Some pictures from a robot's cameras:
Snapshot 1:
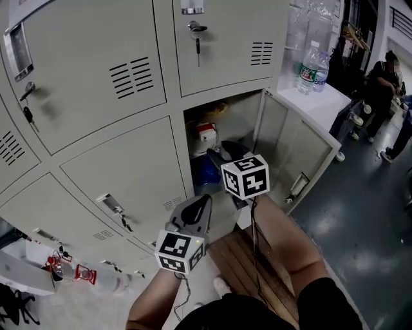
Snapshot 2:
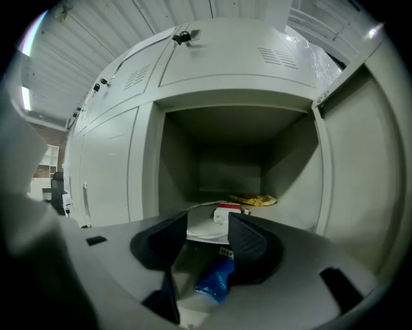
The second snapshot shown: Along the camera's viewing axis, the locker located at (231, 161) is 19.3 inches out.
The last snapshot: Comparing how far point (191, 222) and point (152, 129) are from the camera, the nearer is point (152, 129).
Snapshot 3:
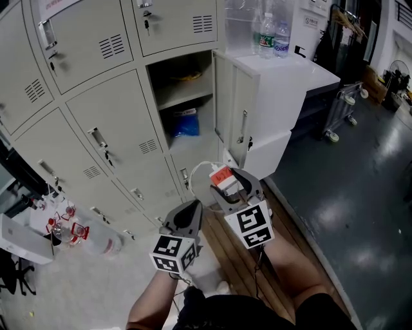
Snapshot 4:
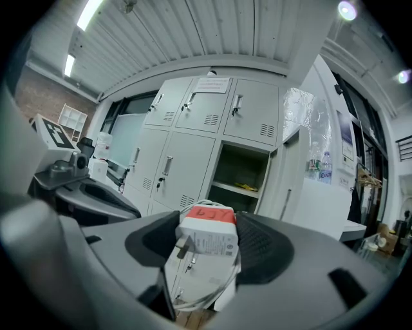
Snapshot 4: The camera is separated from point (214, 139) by 18.9 inches.
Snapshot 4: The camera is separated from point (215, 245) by 2.8 inches.
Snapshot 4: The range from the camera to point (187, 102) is 21.9 inches.
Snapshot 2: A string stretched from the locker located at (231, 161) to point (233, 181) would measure 4.2 inches.
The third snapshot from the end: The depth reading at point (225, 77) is 4.2 inches.
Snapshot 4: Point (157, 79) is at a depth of 60.6 inches.
